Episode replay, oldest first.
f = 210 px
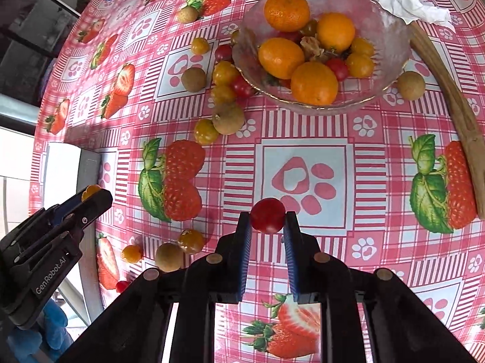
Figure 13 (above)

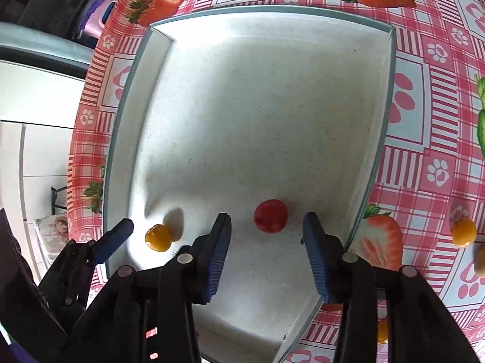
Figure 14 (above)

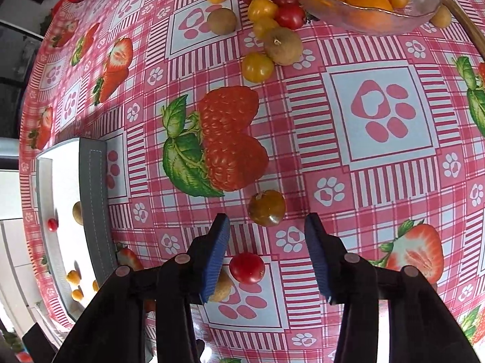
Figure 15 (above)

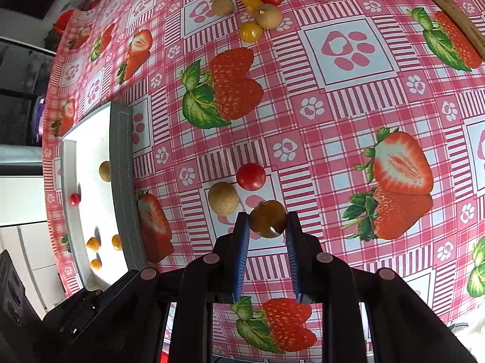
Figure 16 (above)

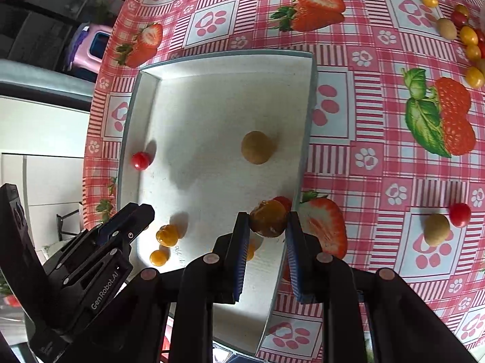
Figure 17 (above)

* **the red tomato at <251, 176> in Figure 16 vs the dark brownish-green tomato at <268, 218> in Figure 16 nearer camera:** The dark brownish-green tomato
